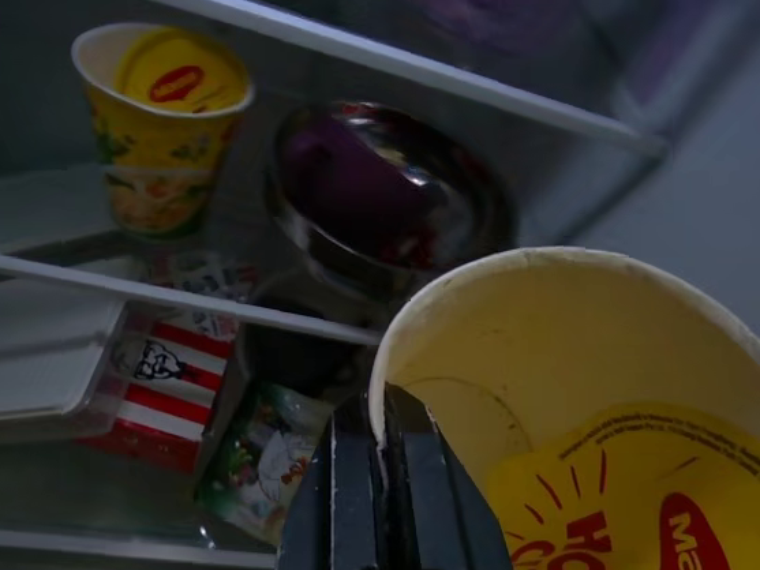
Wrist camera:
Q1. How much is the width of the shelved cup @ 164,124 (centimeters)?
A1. About 9.6 cm, judging by the image.

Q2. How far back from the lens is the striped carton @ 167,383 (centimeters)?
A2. Somewhere near 50.8 cm.

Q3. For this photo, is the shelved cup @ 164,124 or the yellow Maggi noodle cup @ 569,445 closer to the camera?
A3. I'd say the yellow Maggi noodle cup.

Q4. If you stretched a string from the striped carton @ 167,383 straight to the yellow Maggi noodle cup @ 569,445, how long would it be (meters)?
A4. About 0.420 m apart.

